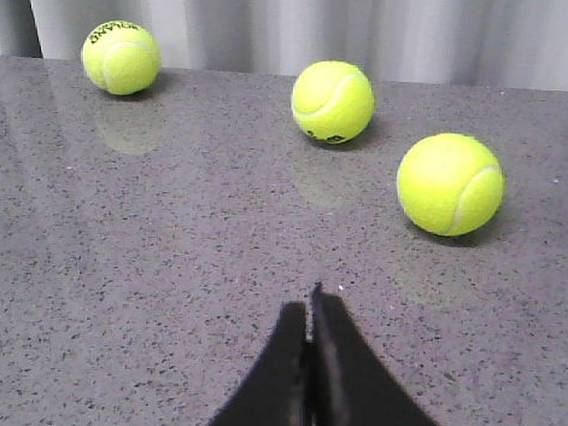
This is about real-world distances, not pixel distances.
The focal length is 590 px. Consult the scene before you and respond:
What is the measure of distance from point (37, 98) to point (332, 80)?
28.7 cm

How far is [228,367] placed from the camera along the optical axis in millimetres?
309

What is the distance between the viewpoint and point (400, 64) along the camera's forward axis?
0.604 m

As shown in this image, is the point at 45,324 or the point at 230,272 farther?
the point at 230,272

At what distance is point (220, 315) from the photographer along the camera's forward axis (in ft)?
1.108

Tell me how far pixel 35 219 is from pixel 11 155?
0.097 meters

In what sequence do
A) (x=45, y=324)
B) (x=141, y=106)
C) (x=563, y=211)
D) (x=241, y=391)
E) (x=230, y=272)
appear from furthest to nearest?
1. (x=141, y=106)
2. (x=563, y=211)
3. (x=230, y=272)
4. (x=45, y=324)
5. (x=241, y=391)

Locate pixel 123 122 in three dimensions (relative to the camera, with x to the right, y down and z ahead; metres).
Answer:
(-0.140, -0.079, 0.521)

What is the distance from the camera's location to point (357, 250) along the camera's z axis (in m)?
0.382

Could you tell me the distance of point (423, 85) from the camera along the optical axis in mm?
589

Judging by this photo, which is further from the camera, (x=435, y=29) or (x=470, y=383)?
(x=435, y=29)

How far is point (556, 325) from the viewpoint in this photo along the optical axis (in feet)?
1.083

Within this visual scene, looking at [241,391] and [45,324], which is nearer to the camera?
[241,391]

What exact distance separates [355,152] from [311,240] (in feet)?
0.395

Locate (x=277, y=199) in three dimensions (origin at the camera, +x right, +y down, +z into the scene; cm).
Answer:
(-0.4, -1.0, 42.6)

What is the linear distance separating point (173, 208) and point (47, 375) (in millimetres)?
146

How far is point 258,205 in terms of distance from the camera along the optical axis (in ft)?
1.381

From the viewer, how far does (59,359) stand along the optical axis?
315mm

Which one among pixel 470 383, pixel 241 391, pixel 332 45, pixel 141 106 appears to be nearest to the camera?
pixel 241 391

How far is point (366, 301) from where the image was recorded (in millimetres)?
345

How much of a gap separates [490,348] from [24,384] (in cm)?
23.7

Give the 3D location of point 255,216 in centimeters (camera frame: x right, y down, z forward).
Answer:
(-2.0, 0.2, 41.1)

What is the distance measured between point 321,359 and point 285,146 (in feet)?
1.326
